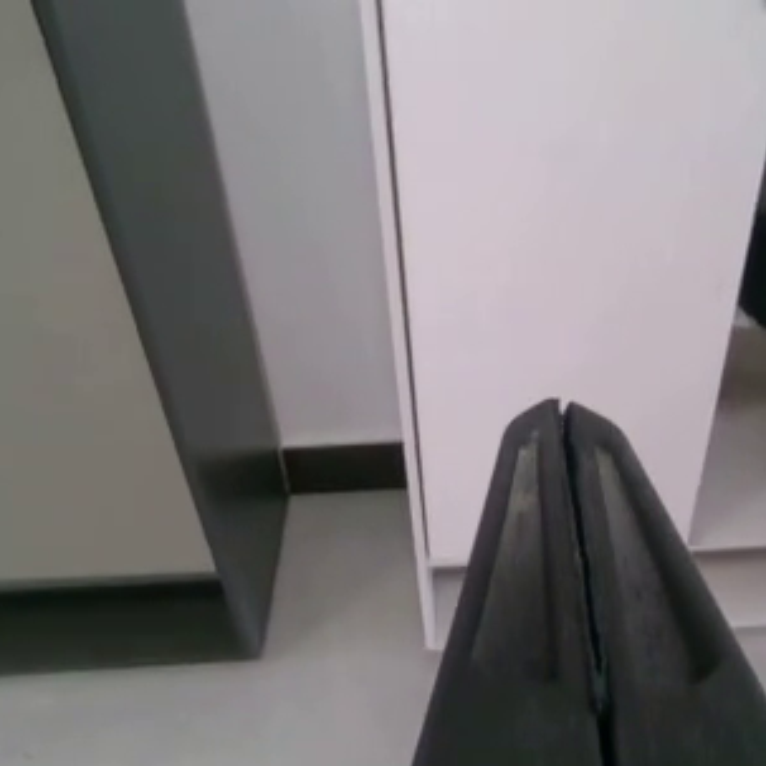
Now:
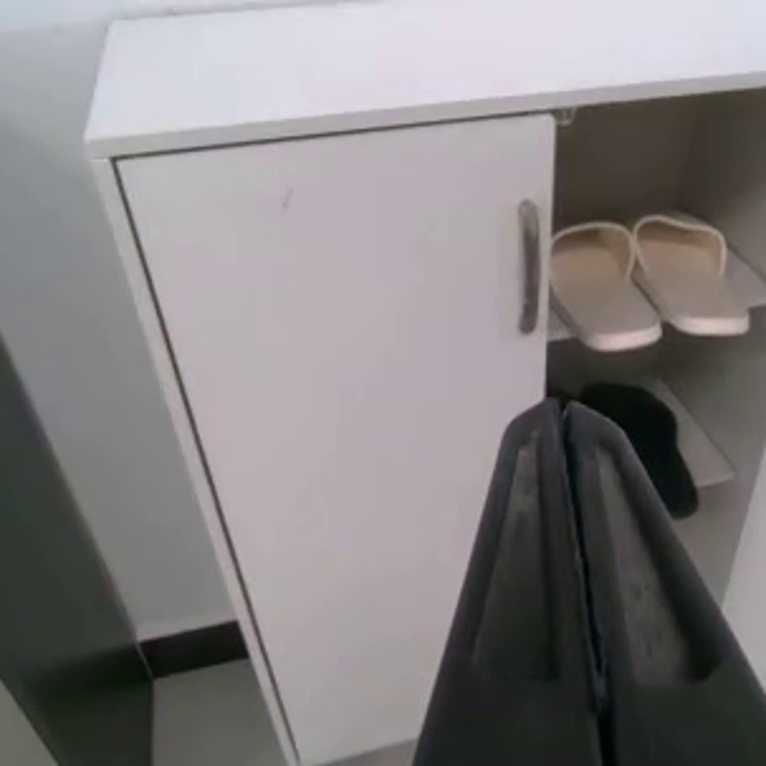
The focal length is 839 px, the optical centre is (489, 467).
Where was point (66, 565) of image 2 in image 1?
[230, 319]
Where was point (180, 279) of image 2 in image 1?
out of view
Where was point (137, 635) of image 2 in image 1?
[281, 442]
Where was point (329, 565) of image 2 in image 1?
[506, 290]
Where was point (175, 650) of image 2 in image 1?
[316, 469]
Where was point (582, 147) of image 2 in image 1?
out of view
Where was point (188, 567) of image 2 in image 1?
[342, 372]
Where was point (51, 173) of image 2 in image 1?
out of view
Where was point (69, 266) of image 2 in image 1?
out of view
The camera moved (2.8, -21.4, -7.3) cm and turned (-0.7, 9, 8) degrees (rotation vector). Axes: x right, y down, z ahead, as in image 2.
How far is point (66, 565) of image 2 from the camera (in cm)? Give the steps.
Match in image 1: (230, 319)
Lens distortion: small
With the camera's turn undone = (230, 319) rotated by (0.7, -9, -8) degrees = (56, 348)
Shift in y = 348 - 565 = -217 px
Pixels from centre = 348 - 467 = -119 px
Depth = (focal length * move down - pixels from centre * move ahead) / shift = (839 * (-21.4) - (-119) * (-7.3)) / (-217) = (-17954.6 - 868.7) / (-217) = -18823.3 / (-217) = 86.7 cm
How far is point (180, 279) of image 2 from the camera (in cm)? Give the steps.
Match in image 1: out of view, so can't triangulate
Estimated depth ~ 50.2 cm
